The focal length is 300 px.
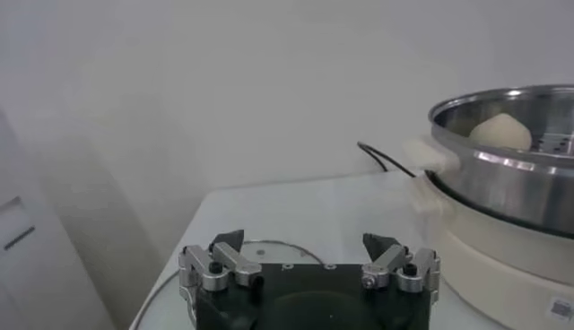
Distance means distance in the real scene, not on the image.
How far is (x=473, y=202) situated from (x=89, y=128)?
30.92 inches

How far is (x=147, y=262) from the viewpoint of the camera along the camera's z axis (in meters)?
0.852

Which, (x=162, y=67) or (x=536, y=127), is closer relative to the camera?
(x=536, y=127)

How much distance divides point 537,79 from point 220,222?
2.468 ft

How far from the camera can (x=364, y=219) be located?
0.569m

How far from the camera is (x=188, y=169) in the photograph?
0.737 m

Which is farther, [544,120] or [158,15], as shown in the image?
[158,15]

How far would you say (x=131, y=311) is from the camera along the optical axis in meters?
0.931

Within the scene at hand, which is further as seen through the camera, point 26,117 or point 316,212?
point 26,117

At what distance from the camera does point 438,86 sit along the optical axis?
64.6 cm

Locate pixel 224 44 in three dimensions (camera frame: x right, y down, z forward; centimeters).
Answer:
(-13.5, -25.7, 62.0)

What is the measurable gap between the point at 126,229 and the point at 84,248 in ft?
0.508

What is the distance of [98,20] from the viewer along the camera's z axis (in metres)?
0.603

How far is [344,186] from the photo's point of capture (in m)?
0.690

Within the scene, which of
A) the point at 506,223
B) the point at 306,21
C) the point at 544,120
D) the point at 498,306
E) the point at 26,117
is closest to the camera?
the point at 506,223

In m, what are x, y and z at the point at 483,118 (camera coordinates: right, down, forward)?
(0.307, -0.075, 0.459)

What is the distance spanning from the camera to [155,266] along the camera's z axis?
0.859m

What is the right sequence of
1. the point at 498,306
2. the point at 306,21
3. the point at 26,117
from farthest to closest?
1. the point at 26,117
2. the point at 306,21
3. the point at 498,306

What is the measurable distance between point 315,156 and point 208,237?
12.20 inches

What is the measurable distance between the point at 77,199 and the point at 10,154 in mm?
244

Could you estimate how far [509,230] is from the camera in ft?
0.955

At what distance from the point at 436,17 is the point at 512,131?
1.032ft

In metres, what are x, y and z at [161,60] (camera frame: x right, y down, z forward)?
(-0.274, -0.229, 0.634)
